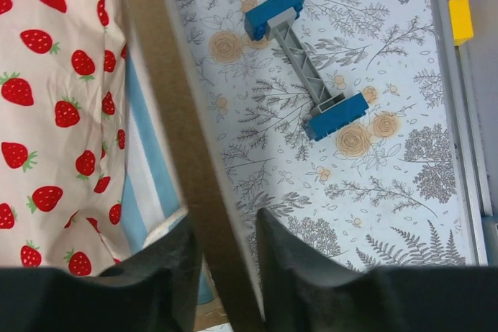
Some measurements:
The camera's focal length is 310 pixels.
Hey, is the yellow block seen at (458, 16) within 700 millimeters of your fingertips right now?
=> yes
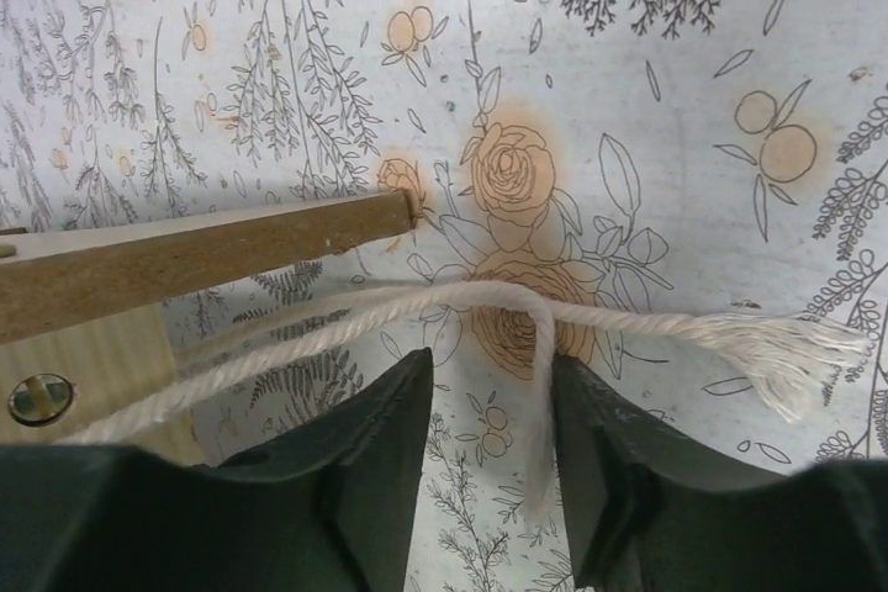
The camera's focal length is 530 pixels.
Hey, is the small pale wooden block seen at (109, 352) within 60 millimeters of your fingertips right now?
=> no
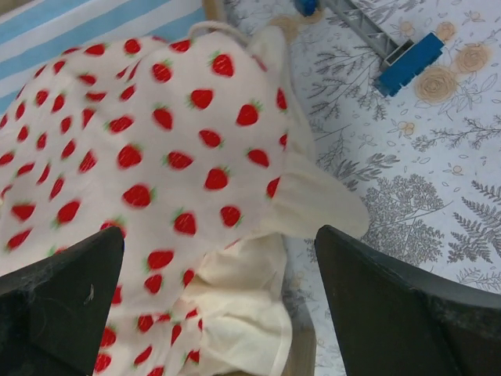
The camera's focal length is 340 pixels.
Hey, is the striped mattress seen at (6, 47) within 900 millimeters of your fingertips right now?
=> yes
